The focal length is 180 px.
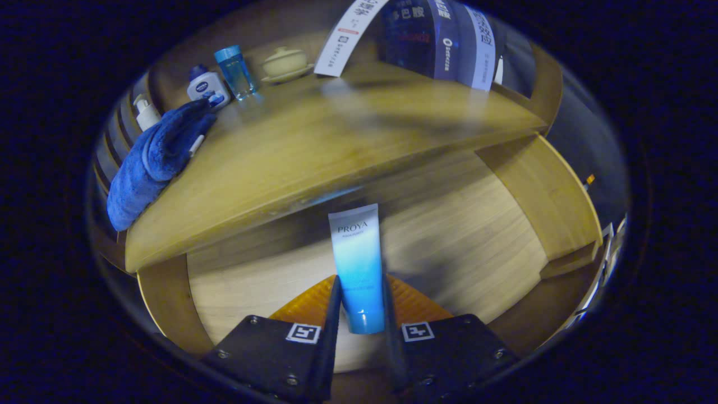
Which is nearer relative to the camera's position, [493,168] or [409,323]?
[409,323]

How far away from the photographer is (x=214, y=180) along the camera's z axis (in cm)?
9.1

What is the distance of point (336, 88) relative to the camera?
0.15 metres

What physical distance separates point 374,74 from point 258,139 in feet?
0.57

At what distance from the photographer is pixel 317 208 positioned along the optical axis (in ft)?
0.70

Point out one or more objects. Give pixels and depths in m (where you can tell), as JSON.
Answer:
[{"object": "blue tube", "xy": [357, 264], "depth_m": 0.143}, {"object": "blue towel", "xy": [153, 160]}, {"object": "countertop", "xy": [314, 146], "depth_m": 0.095}, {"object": "open drawer", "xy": [460, 236], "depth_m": 0.178}]

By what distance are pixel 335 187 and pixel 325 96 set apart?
122 mm

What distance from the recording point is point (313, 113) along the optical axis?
0.12m

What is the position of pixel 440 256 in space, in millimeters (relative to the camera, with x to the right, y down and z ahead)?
(78, 55, 171)

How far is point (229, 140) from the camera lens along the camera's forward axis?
11.7cm

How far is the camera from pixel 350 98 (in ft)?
0.42

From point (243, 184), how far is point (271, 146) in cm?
3.5

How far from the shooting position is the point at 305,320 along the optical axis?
0.255 feet

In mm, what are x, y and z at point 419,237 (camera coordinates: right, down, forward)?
(59, 33, 184)

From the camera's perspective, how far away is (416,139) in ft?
0.30

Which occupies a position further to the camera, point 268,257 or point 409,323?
point 268,257

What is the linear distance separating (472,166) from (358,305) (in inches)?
9.47

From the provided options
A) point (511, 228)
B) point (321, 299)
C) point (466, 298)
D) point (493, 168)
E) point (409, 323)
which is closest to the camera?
point (409, 323)
